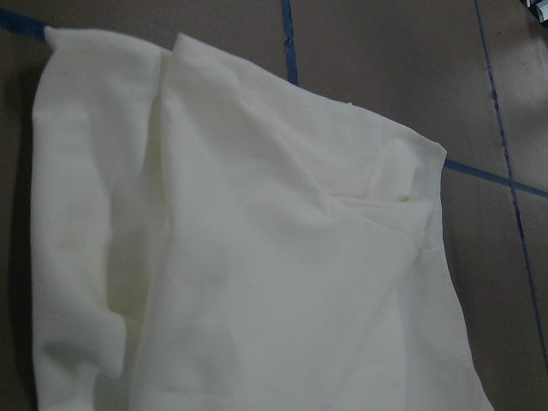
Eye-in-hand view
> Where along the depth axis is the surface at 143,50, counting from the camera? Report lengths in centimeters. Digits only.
18.8
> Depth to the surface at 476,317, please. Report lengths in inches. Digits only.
15.8
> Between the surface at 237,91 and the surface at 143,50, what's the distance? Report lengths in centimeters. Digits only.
5.1
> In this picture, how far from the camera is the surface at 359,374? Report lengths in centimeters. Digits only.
26.4
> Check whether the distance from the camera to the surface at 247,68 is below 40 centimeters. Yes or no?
Yes
